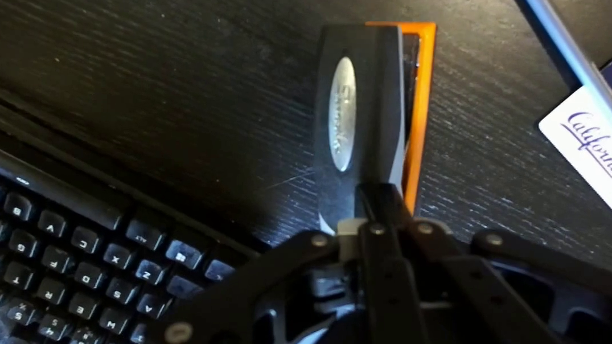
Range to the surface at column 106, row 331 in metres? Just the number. 0.243
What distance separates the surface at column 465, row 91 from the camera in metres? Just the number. 0.220
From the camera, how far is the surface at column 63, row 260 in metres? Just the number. 0.227
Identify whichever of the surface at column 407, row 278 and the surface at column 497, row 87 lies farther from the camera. surface at column 497, row 87
